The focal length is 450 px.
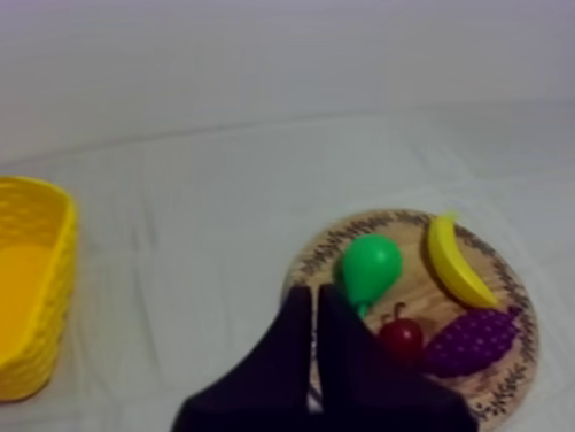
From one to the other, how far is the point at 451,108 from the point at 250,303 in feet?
2.013

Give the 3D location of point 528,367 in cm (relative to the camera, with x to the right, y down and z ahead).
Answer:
(29.4, 18.6, 46.4)

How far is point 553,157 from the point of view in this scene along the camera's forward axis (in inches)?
31.32

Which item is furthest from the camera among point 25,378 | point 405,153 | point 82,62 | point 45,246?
point 405,153

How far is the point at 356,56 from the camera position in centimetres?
70.0

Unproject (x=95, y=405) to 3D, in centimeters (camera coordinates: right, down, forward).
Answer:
(-20.0, 19.3, 39.8)

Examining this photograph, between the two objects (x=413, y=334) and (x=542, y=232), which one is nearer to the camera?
(x=413, y=334)

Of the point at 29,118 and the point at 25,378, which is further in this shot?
the point at 29,118

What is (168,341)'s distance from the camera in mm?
460

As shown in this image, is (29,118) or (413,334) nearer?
(413,334)

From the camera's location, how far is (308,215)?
612 millimetres

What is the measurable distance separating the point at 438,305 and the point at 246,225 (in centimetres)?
26.9

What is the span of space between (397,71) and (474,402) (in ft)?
1.854

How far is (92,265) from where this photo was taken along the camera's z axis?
1.678ft

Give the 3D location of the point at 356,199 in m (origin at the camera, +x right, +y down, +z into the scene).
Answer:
(0.100, -0.024, 0.643)

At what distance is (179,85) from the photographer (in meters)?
0.632

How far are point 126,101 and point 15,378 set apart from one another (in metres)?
0.430

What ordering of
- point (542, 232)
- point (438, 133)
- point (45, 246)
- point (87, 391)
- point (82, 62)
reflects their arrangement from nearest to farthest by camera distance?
point (87, 391)
point (45, 246)
point (82, 62)
point (542, 232)
point (438, 133)

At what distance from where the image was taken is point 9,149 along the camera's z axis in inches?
23.27

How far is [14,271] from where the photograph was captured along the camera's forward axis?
46.6 cm

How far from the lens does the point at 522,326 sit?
0.504 metres

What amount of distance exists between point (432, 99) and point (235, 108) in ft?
1.299

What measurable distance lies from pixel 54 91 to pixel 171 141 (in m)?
0.204
